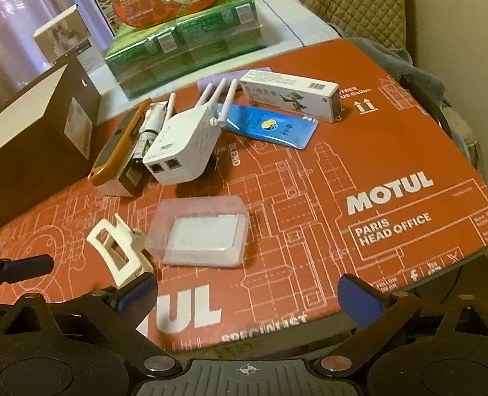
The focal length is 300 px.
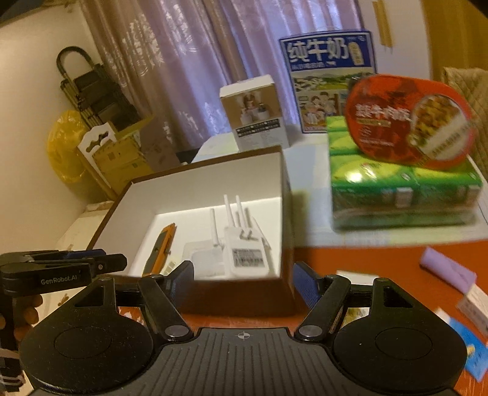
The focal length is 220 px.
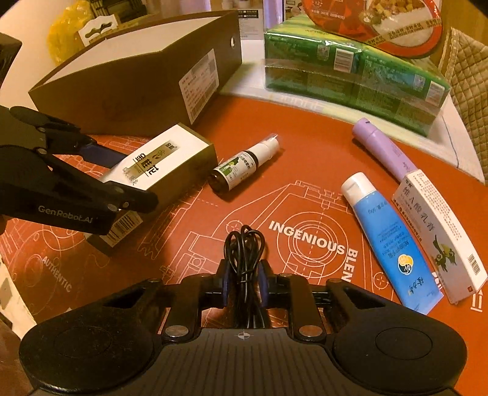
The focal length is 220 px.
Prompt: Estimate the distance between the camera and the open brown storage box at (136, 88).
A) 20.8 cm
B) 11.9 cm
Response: A

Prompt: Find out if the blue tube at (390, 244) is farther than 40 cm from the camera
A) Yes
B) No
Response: B

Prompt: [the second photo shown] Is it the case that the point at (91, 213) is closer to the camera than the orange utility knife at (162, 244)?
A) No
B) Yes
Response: A

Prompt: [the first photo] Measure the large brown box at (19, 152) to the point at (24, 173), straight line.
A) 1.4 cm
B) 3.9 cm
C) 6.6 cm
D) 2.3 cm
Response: B

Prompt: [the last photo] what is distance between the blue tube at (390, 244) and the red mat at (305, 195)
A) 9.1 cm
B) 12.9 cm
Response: A

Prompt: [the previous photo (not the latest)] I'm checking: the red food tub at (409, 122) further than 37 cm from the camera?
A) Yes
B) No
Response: B

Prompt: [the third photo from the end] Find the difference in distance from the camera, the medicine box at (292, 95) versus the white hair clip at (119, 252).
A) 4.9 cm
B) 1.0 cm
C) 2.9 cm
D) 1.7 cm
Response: A

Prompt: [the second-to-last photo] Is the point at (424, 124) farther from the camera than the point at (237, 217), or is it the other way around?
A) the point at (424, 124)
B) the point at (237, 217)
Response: B

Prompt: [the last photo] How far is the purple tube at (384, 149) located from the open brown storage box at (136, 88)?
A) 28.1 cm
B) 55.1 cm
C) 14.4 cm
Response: A

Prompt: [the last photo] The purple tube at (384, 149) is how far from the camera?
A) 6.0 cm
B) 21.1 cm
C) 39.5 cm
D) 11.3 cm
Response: B

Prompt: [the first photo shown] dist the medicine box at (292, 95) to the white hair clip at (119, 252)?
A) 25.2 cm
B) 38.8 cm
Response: A

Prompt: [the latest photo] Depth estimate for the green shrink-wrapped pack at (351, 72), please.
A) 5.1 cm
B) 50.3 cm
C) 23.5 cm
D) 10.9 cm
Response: C

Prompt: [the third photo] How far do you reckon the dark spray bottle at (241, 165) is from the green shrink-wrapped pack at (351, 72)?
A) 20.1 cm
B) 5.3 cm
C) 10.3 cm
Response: A

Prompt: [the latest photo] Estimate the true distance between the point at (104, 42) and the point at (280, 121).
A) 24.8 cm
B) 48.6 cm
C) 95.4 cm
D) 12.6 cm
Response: B

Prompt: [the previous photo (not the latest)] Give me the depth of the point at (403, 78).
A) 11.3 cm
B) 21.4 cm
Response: B

